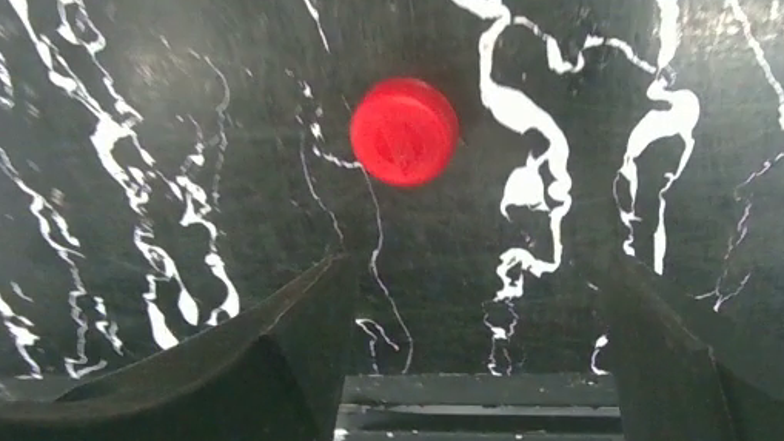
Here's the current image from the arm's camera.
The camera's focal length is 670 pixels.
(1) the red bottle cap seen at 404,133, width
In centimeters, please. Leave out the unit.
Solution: 3.1
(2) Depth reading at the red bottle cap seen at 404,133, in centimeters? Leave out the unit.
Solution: 19.9
